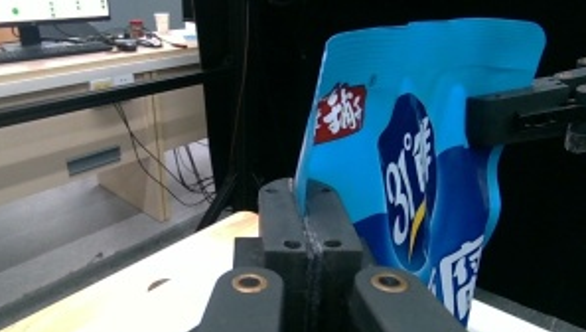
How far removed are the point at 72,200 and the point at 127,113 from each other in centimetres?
70.9

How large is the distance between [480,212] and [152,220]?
1807 millimetres

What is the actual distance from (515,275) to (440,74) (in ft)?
4.360

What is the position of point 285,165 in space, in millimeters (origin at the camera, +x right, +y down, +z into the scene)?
(-36, -2, 1708)

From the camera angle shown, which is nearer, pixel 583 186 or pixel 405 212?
pixel 405 212

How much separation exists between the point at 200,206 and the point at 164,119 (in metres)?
0.468

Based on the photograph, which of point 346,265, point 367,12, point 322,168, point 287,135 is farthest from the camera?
point 287,135

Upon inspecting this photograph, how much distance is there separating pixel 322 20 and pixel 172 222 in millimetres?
1036

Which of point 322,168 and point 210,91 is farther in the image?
point 210,91

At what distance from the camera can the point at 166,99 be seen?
1689 mm

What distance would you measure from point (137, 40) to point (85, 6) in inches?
8.93

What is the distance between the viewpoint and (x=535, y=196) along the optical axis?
3.976 feet

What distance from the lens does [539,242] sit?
123.9 cm

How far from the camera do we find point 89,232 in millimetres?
1736

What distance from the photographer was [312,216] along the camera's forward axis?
96 millimetres

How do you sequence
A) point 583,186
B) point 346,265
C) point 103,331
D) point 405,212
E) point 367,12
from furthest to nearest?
point 367,12
point 583,186
point 103,331
point 405,212
point 346,265

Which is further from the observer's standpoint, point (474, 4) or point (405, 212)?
point (474, 4)

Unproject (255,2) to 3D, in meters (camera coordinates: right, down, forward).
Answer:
(-0.128, -0.535, 1.436)

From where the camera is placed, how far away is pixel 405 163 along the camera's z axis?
162 mm

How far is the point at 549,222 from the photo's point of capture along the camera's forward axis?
121.0cm

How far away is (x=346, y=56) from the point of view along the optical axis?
0.367ft

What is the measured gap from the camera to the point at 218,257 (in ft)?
2.098

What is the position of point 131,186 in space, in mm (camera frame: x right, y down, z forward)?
(-752, 96, 1921)
